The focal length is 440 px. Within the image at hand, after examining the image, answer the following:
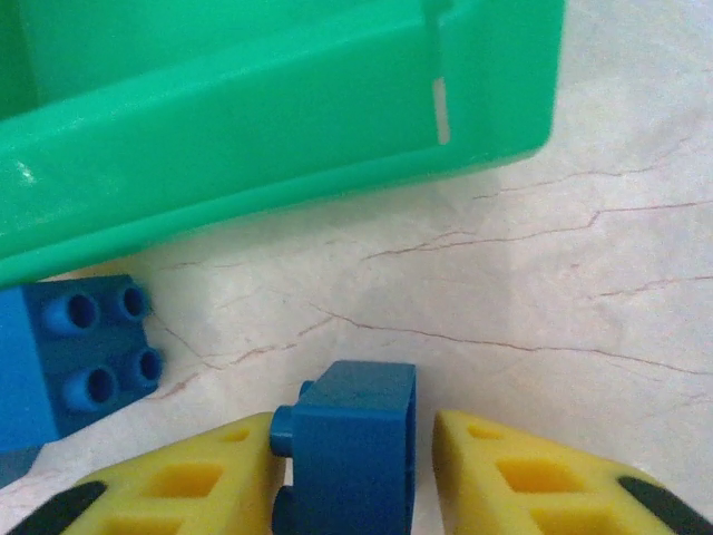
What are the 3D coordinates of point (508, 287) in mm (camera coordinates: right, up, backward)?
(34, -4, -95)

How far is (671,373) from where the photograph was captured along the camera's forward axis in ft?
0.29

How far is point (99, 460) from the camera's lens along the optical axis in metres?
0.12

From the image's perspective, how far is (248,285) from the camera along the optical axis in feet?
0.35

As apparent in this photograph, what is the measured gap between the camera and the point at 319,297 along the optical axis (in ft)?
0.34

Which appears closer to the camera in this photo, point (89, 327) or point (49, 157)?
point (49, 157)

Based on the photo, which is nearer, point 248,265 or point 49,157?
point 49,157

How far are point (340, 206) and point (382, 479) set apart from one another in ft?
0.19

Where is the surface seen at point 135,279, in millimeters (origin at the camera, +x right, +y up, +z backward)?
(-56, -3, -114)

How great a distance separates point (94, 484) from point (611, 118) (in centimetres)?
11.4

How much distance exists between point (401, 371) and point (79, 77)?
0.11 metres

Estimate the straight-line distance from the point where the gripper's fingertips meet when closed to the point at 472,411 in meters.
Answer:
0.03

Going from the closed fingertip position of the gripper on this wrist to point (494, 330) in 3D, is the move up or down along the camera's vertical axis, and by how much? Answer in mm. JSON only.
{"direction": "up", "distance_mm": 22}

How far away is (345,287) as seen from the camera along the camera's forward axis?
0.337ft

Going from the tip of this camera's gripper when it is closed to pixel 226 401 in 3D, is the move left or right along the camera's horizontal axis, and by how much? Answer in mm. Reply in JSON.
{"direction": "left", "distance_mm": 33}

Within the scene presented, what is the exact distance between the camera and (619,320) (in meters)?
0.09

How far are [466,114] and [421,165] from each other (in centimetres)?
1.0

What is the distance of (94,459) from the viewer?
11.9 centimetres

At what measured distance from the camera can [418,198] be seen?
0.323 ft

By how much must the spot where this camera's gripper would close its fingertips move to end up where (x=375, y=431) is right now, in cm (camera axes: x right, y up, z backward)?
(0.2, 0.9, 2.2)

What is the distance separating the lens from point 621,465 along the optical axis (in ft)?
0.22

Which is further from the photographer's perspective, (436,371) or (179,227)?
(436,371)

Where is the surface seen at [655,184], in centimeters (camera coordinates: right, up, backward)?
(6.2, 1.7, -8.9)

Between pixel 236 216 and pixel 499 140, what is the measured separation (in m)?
0.04

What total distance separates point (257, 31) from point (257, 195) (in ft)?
0.17
